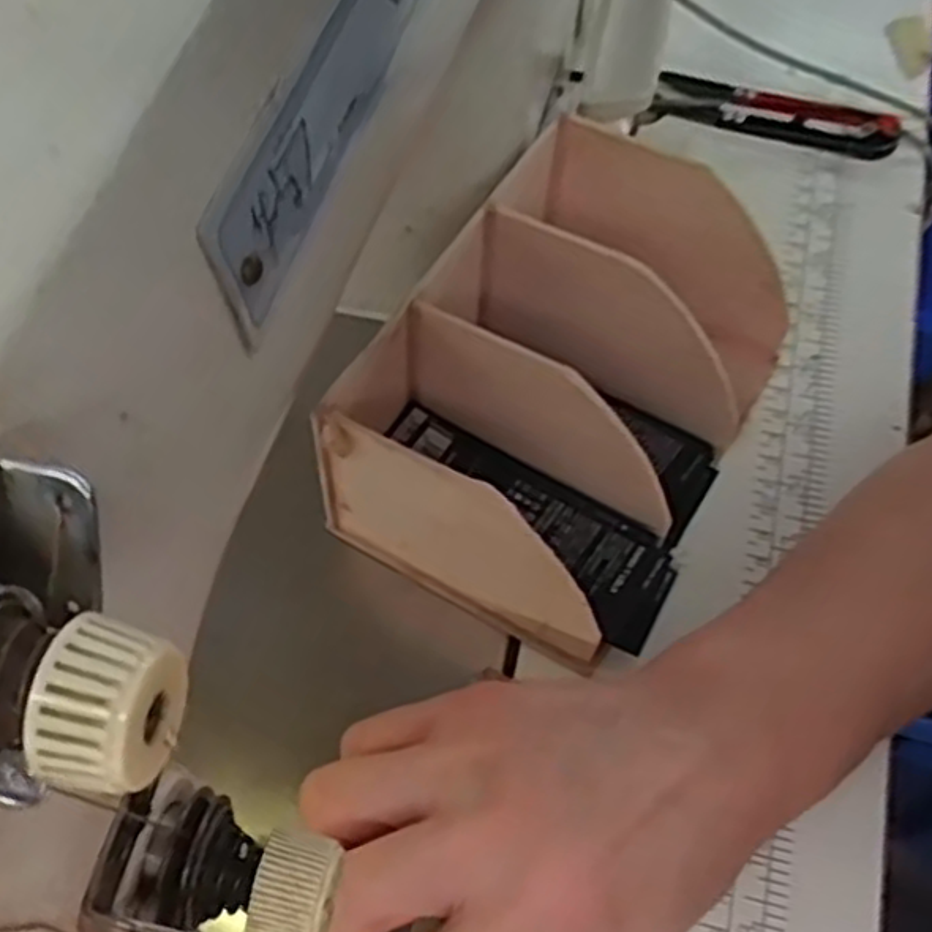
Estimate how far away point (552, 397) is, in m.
0.280
